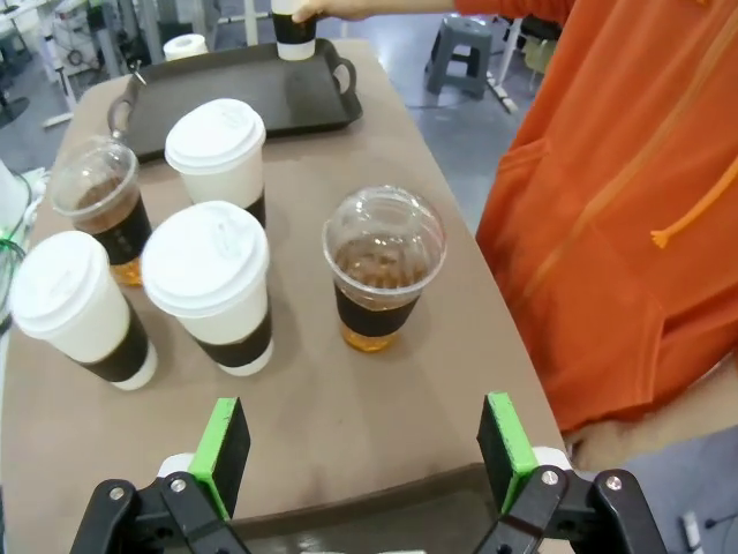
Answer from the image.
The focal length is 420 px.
From the camera's point of view, is the spot at pixel <53, 301> more than 12 cm away? Answer: Yes.
how far is it the spot at pixel <91, 416> to the spot at pixel <168, 402>
In cm, please. Answer: The Euclidean distance from the spot at pixel <91, 416> to the spot at pixel <168, 402> measures 9.1 cm.
How much farther away does the spot at pixel <489, 52> sit than the spot at pixel <309, 203>, in cm? Answer: Along the optical axis, the spot at pixel <489, 52> is offset behind the spot at pixel <309, 203> by 148.9 cm.
Pick the nearer of the spot at pixel <708, 468> and the spot at pixel <168, 402>. Answer: Out of the spot at pixel <708, 468> and the spot at pixel <168, 402>, closest to the camera is the spot at pixel <168, 402>.
How far from the camera would you say the spot at pixel <91, 416> is, in cm? Answer: The spot at pixel <91, 416> sits 34.3 cm from the camera.
What's the depth to the spot at pixel <65, 451>, in cm? Answer: Looking through the camera, the spot at pixel <65, 451> is about 31.9 cm away.
